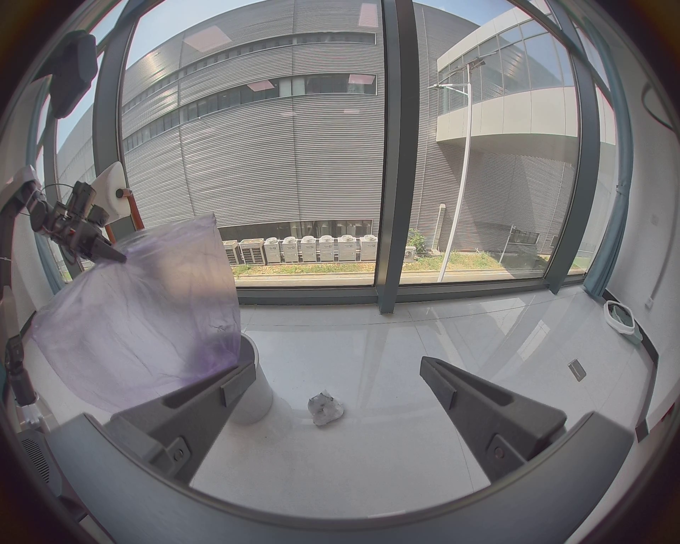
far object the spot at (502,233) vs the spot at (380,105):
the spot at (502,233)
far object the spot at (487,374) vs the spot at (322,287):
the spot at (322,287)
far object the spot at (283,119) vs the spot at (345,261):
the spot at (345,261)
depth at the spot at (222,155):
24.4 in
